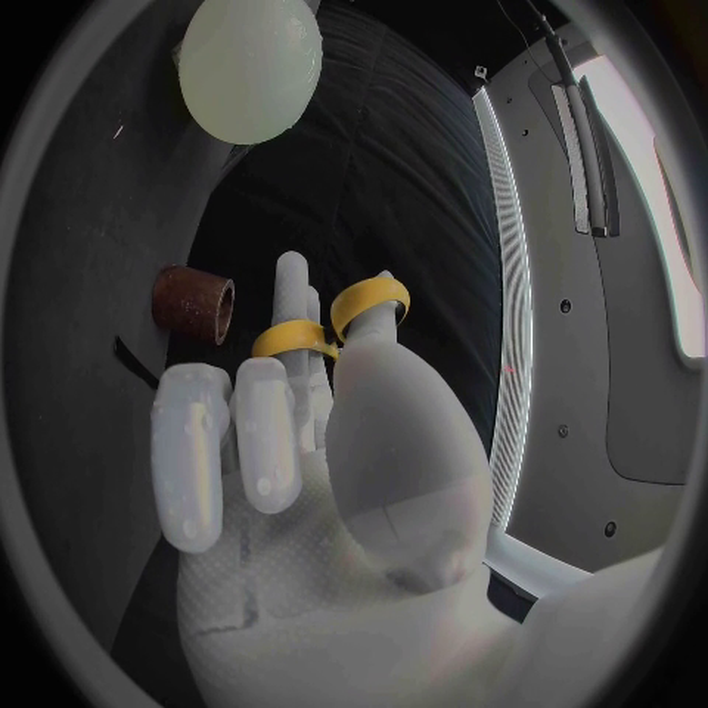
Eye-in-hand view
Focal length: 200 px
**From where this photo was taken, how far away is pixel (245, 188)?**
approximately 55.2 cm

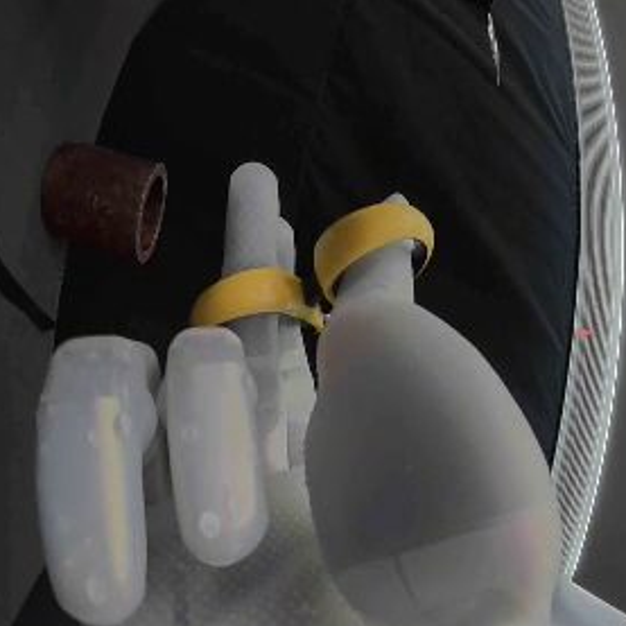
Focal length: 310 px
**From where this photo was taken, how far away is the cylinder at pixel (105, 200)?**
approximately 23.8 cm

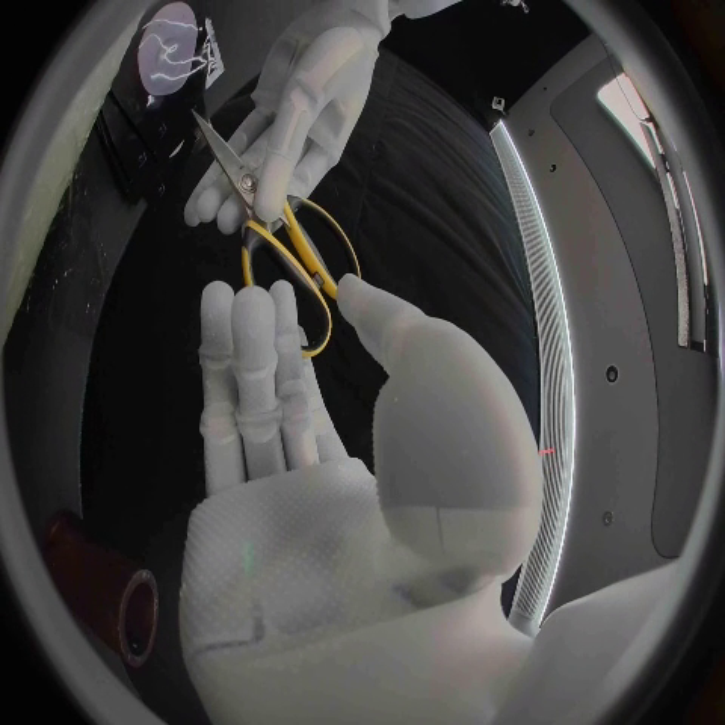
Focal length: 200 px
**From where this photo was taken, how far away is pixel (441, 271)?**
approximately 71.1 cm

